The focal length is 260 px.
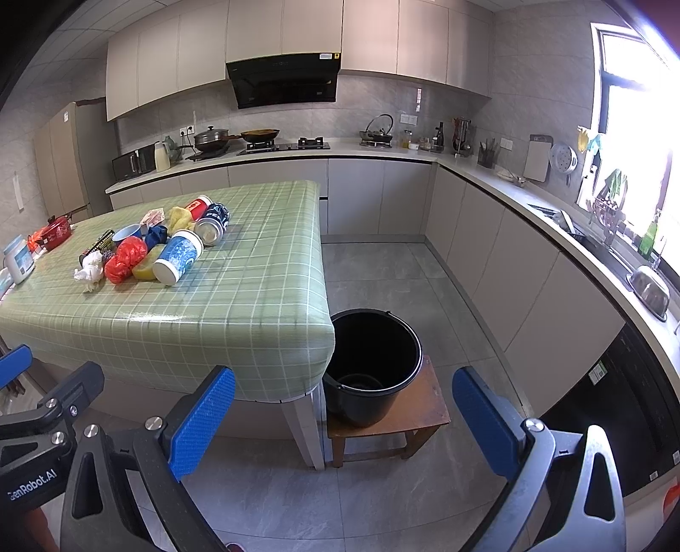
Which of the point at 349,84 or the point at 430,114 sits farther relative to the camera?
the point at 430,114

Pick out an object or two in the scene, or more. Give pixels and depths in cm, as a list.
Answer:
- wooden stool (429, 412): 65.6 cm
- black bucket (374, 365): 71.0 cm

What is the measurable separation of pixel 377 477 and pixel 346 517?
0.687ft

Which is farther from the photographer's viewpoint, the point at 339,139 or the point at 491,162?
the point at 339,139

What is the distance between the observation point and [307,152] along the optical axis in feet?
5.510

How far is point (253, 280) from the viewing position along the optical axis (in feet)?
1.266

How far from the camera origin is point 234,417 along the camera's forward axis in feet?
2.668

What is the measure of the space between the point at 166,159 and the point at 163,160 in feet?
0.089

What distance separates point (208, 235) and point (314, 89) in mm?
1984

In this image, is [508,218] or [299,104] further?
[299,104]

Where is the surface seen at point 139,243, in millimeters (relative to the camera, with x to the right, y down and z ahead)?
(-395, -95, 391)

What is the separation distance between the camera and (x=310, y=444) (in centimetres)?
64.4

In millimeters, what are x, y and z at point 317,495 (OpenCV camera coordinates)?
(-93, 776, 775)

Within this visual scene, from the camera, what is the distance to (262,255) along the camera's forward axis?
442 millimetres

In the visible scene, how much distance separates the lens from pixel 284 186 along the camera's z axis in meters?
0.780

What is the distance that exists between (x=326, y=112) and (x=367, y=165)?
0.734 metres

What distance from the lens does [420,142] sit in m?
1.986

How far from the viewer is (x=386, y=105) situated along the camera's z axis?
1.881 m
